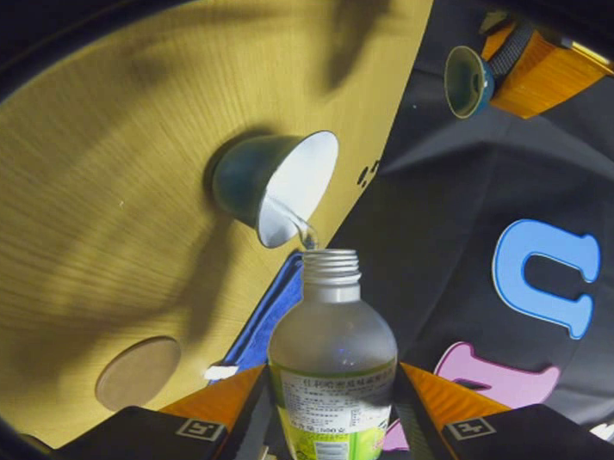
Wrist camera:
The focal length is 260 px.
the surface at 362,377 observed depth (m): 0.092
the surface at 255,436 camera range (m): 0.073
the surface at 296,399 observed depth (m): 0.095
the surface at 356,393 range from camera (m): 0.090
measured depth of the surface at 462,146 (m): 0.555
